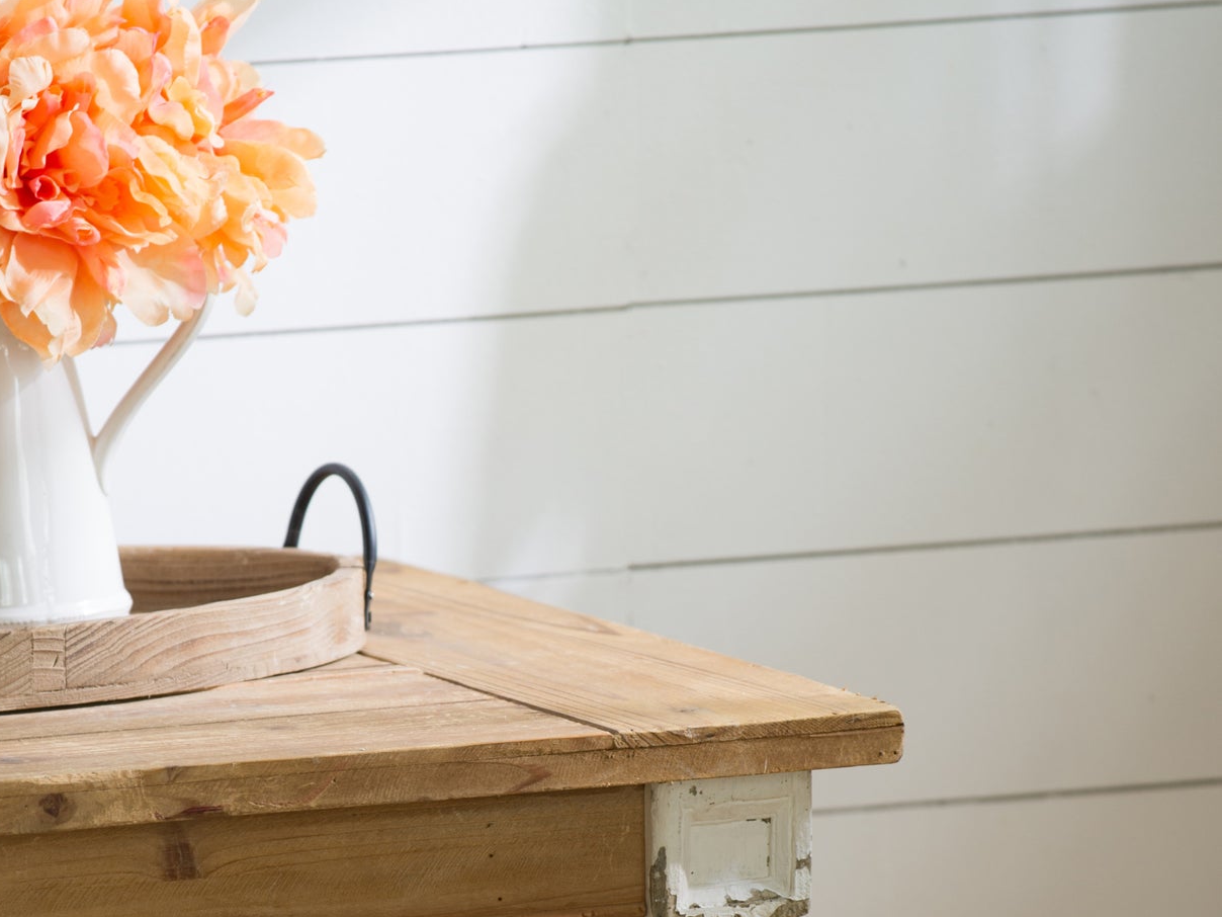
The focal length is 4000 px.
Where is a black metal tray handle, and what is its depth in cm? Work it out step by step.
Position in the image: (362, 519)
Opposite edges: (317, 469), (371, 617)
Span in pixels = sqrt((371 - 317)^2 + (617 - 469)^2) = 158 px
Real span ≈ 8.6 cm
Distance from the camera = focal length * real span / span in pixels = 4000 * 8.6 / 158 = 217.7 cm
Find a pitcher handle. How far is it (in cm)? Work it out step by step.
Position in the image: (138, 390)
Opposite edges: (91, 451), (209, 296)
Span in pixels = sqrt((209 - 91)^2 + (451 - 296)^2) = 195 px
Real span ≈ 10.2 cm
Distance from the camera = focal length * real span / span in pixels = 4000 * 10.2 / 195 = 209.2 cm
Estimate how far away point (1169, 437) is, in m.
2.616
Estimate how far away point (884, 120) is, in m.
2.542
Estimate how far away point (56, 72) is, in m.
1.971
